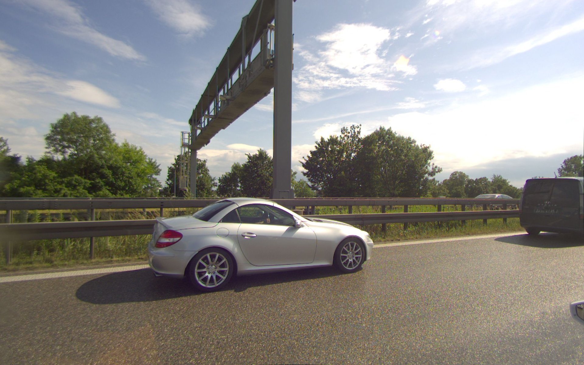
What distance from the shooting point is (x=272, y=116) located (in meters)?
9.12

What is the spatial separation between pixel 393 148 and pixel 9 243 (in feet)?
141

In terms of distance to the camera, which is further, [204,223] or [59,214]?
[59,214]

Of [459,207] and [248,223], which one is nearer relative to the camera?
[248,223]

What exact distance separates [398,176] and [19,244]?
4279 centimetres

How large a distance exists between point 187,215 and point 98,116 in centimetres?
3101

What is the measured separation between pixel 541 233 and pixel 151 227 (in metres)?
11.8

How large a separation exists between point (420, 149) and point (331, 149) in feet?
51.5

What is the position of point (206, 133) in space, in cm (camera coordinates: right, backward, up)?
(-619, -2118, 349)

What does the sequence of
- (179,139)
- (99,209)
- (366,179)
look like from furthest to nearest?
(366,179)
(179,139)
(99,209)

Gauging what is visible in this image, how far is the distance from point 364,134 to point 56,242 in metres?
35.7

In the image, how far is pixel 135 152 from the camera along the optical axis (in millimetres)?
38322

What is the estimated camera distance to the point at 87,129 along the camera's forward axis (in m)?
30.2

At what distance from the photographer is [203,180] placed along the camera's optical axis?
42.6 m

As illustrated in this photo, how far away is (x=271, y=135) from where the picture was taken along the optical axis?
910cm

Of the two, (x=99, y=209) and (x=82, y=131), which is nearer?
(x=99, y=209)

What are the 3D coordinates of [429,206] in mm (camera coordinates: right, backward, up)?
(5278, -11644, -792)

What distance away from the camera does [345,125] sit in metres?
42.7

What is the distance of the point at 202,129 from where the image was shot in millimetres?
20048

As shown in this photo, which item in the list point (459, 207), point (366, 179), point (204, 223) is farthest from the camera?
point (366, 179)

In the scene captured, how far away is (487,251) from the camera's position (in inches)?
280

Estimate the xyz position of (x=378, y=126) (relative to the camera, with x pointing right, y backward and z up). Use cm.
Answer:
(1143, -4072, 768)

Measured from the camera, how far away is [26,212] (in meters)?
7.72
